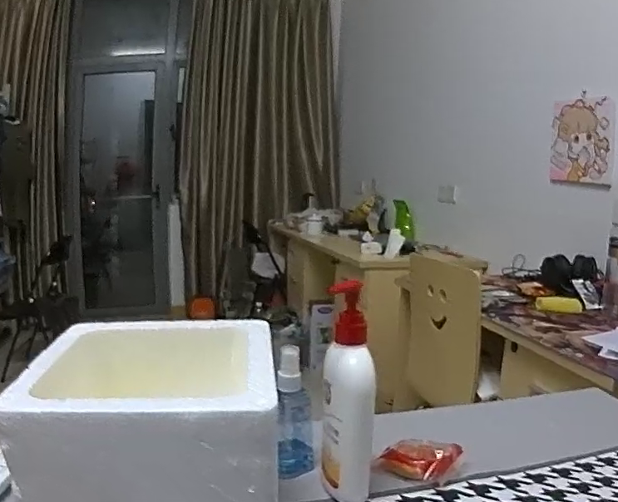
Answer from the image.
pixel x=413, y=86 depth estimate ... 2748 mm
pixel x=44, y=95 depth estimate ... 3358 mm
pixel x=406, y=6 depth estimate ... 2801 mm
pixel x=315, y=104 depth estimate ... 3911 mm
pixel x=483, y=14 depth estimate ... 2064 mm
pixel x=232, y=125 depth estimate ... 3764 mm
